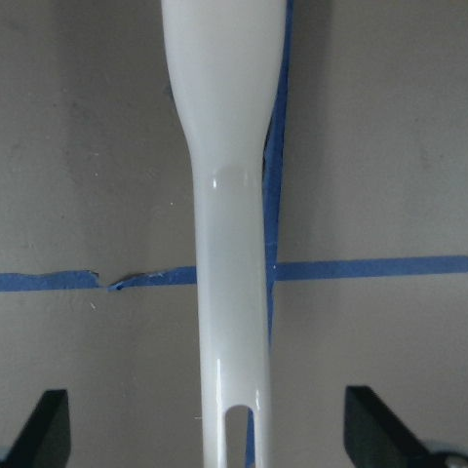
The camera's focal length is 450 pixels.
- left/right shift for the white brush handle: 0.4 cm to the right
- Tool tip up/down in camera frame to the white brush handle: up
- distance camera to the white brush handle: 13.7 cm
